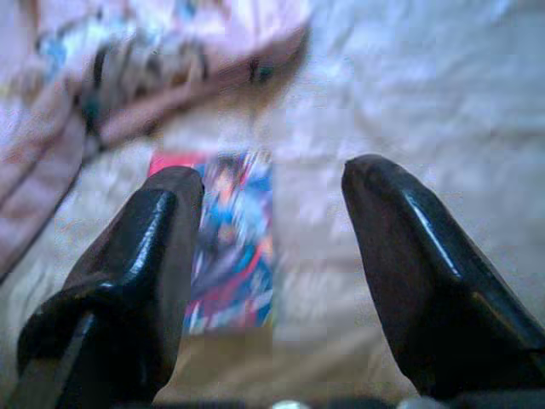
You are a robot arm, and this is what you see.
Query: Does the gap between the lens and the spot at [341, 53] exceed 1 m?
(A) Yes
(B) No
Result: B
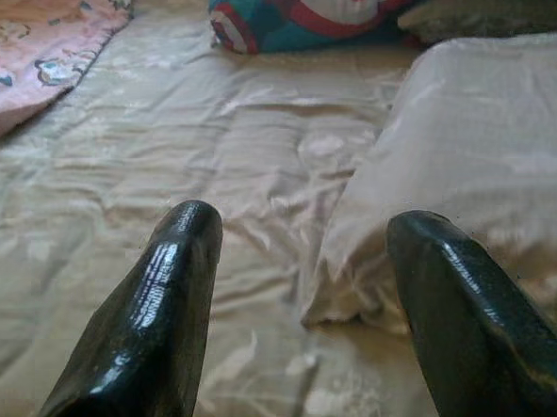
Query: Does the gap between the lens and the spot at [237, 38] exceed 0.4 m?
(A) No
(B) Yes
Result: B
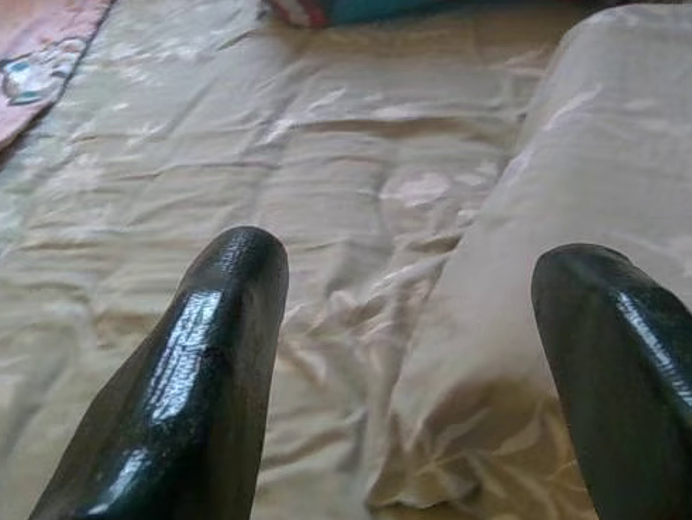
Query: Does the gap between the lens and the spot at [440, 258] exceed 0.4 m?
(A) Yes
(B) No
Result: A
